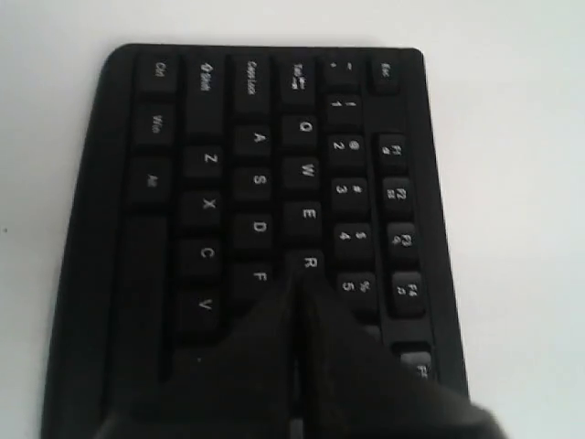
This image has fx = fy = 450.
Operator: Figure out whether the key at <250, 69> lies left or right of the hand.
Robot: I'm going with left.
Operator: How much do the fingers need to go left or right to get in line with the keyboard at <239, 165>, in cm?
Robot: 2 centimeters left.
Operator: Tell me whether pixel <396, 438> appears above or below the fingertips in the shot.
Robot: Pixel <396, 438> appears below the fingertips in the shot.
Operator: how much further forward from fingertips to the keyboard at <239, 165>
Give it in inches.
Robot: Estimated 3 inches.
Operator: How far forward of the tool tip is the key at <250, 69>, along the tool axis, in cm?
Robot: Around 10 centimeters forward.
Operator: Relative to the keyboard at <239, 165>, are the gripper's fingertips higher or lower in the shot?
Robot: The gripper's fingertips are lower in the shot.
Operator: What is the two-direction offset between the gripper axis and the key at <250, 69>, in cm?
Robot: Move 2 centimeters left and 6 centimeters up.
